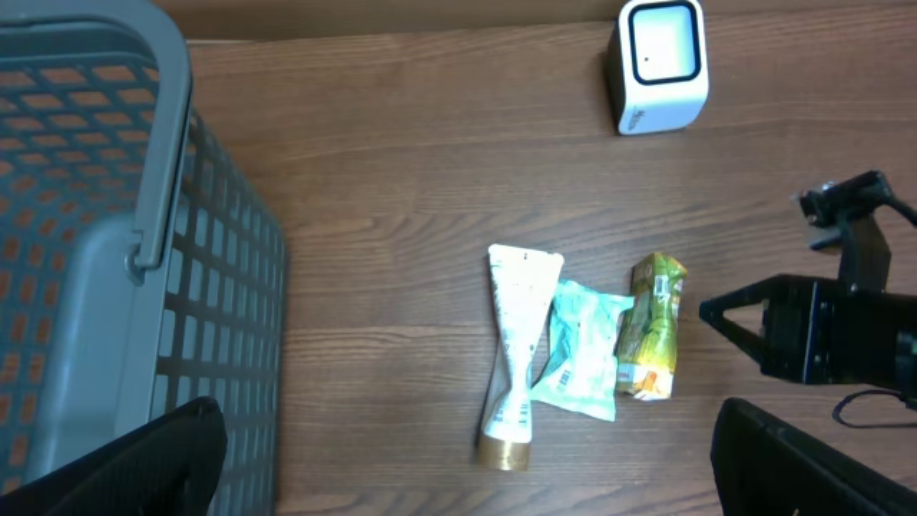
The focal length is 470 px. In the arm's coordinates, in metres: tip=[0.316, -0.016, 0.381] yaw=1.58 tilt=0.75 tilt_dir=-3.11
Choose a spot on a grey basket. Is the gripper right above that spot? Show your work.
Grey basket: pixel (145, 250)
Where the gripper would land: (465, 405)
Gap right in the picture ≈ -0.157 m
Gap up in the picture ≈ 0.073 m
Picture right, in the arm's axes = (cos(yaw), sin(yaw)) = (cos(1.58), sin(1.58)) = (-0.009, 1.000)
Picture up, in the arm's axes = (-sin(yaw), cos(yaw)) = (-1.000, -0.009)
Move = gap right × picture right + gap up × picture up = -0.157 × (-0.009, 1.000) + 0.073 × (-1.000, -0.009) = (-0.072, -0.158) m
Goal = tip + move = (0.316, -0.016) + (-0.072, -0.158) = (0.244, -0.174) m
Distance to move = √((-0.072)² + (-0.158)²) = 0.174 m
Lined up (within 0.02 m)? 0.174 ≥ 0.02, so no
